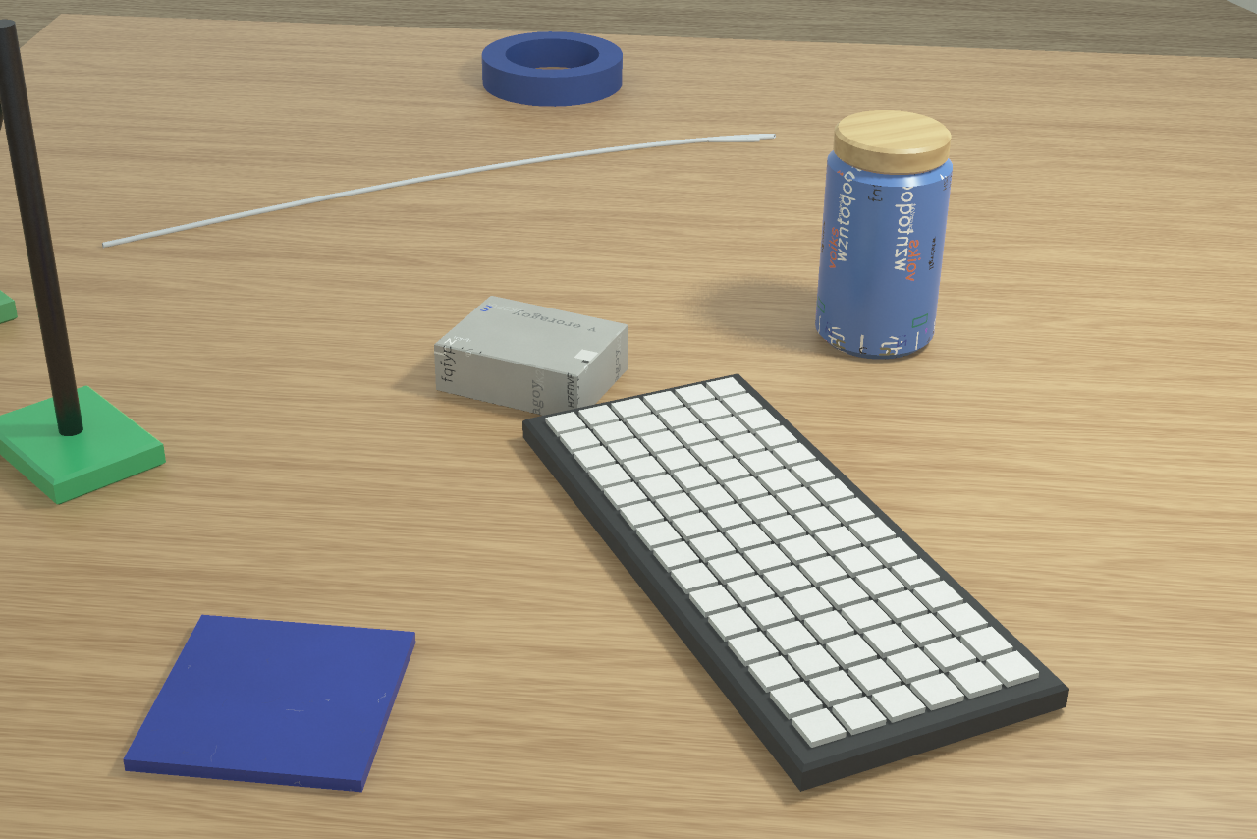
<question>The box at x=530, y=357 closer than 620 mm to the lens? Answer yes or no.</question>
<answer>no</answer>
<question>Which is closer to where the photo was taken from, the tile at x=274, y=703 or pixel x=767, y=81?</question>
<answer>the tile at x=274, y=703</answer>
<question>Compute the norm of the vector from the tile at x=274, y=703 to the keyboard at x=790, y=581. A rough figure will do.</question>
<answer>236 mm</answer>
